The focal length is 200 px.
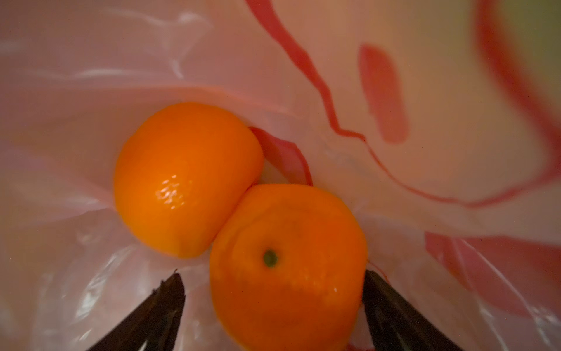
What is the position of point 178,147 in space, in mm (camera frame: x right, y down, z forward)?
(-44, -10, 88)

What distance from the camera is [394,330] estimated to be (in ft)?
0.255

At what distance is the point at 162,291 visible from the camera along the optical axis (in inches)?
3.22

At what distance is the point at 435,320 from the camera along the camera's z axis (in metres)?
0.106

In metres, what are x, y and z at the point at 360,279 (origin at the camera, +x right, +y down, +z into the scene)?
(0.038, 0.045, 0.087)

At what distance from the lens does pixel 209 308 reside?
12.0 cm

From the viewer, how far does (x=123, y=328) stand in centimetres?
6.4

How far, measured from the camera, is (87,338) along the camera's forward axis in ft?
0.402

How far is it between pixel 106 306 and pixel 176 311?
0.254 feet

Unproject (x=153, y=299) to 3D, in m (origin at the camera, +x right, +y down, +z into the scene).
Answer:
(-0.048, 0.047, 0.077)

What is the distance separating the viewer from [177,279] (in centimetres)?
9.1

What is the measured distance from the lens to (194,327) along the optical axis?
117 mm

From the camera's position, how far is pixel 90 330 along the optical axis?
0.406 feet
